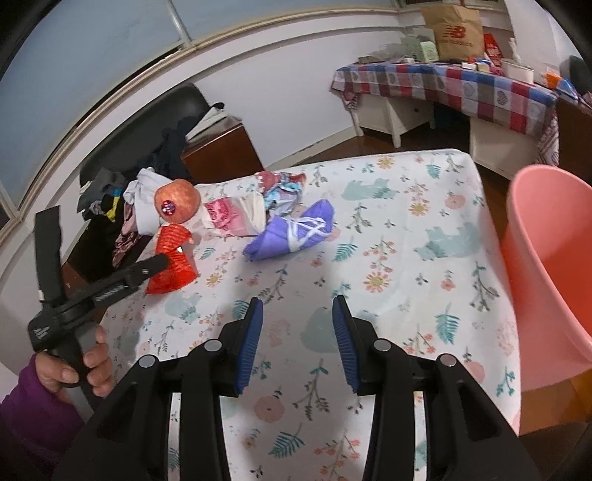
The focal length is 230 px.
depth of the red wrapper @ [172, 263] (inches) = 9.4
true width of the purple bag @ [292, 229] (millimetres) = 36
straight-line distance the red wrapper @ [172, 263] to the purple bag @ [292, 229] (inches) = 5.8
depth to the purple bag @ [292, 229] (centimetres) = 21.8
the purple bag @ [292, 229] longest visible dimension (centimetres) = 9.7
